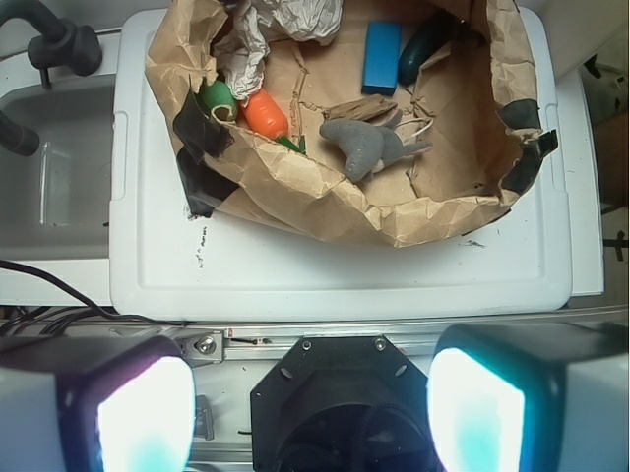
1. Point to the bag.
(295, 196)
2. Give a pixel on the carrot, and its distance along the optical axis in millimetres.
(264, 114), 256 mm
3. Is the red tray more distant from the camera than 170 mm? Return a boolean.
This photo doesn't show any red tray.
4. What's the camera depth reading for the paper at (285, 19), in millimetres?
It's 242 mm away.
